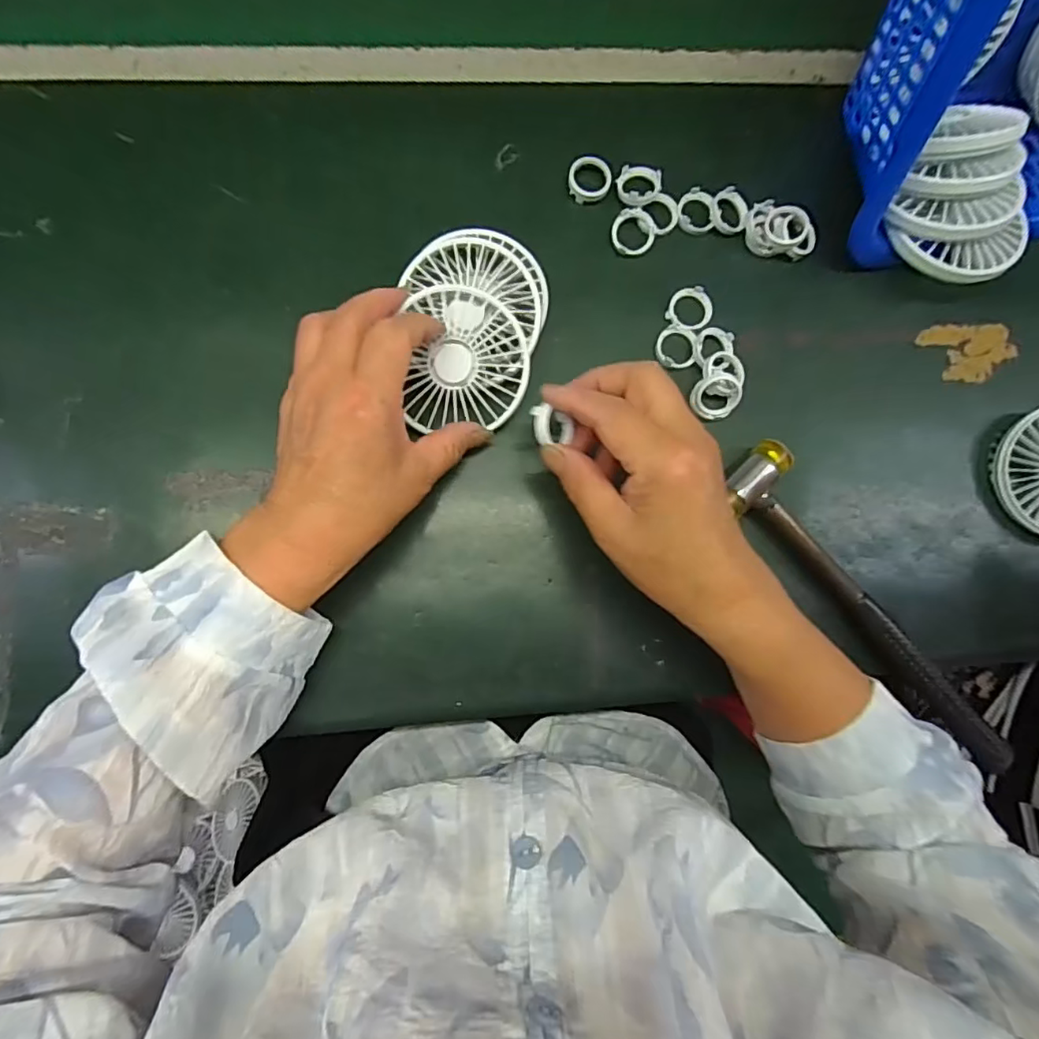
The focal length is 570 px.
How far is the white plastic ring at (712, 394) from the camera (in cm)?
35.7
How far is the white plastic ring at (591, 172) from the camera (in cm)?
37.1
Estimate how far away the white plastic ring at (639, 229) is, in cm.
37.0
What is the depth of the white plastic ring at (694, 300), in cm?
36.7
